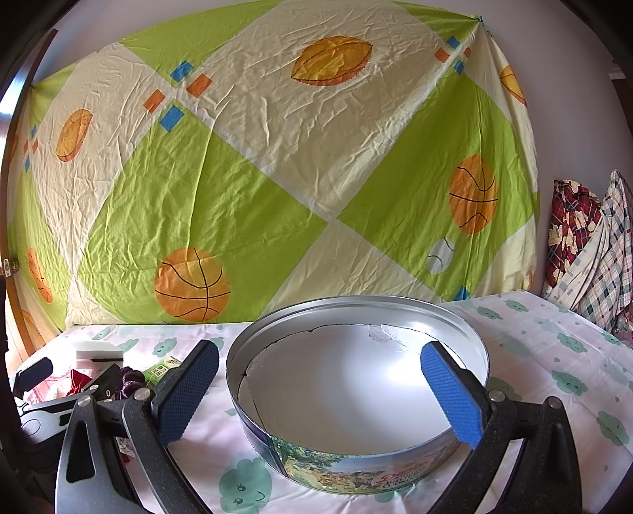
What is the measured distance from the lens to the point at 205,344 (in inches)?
4.00

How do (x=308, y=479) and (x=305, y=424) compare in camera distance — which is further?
(x=305, y=424)

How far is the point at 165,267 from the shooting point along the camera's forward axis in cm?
35.6

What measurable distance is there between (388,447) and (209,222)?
37.2cm

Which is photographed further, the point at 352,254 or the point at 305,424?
the point at 352,254

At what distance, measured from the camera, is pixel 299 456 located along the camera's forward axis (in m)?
0.117

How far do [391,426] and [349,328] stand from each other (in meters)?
0.189

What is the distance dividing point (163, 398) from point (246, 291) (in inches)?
13.71

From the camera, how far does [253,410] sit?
216mm

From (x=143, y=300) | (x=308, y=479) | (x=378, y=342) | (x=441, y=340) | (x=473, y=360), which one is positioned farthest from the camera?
(x=143, y=300)

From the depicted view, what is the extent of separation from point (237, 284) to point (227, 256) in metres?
0.053

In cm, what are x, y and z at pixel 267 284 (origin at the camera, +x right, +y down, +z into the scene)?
(-8.9, 2.2, 41.1)

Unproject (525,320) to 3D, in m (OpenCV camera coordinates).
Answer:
(0.384, 0.090, 0.325)

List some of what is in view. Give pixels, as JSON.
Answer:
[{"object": "tabletop", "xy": [554, 356]}]

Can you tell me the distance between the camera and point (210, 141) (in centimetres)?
31.1

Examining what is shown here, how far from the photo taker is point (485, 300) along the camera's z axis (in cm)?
43.4

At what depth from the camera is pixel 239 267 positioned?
1.252 feet

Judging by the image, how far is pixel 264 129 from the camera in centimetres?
31.8
